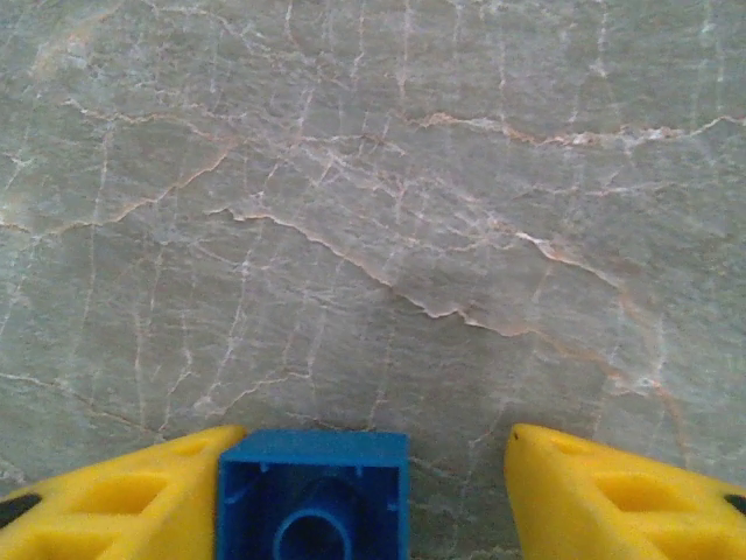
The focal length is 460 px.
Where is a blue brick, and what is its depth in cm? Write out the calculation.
Location: (312, 490)
Endpoints: (218, 494), (408, 494)
Size in the image = 408 - 218 = 190 px
Physical size ≈ 3.3 cm
Distance from the camera = focal length * physical size / size in the image = 460 * 3.3 / 190 = 8.0 cm
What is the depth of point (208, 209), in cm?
10.6
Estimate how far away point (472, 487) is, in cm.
9.4
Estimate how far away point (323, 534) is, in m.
0.085
